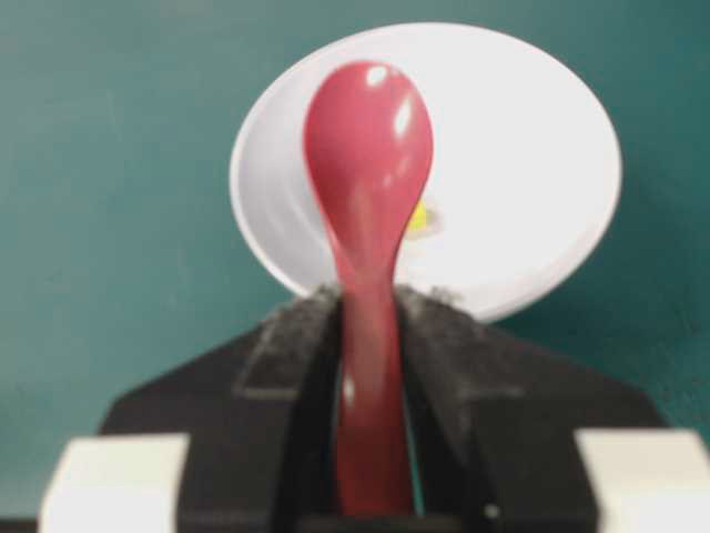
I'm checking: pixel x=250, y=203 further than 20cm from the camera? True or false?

True

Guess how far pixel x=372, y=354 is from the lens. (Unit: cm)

15.6cm

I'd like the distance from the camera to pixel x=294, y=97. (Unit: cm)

33.8cm

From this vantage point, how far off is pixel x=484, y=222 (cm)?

34.8cm

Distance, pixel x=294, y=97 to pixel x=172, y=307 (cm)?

11.6cm

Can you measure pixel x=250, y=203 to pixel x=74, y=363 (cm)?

11.6cm

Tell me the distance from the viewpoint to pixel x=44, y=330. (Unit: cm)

34.8cm

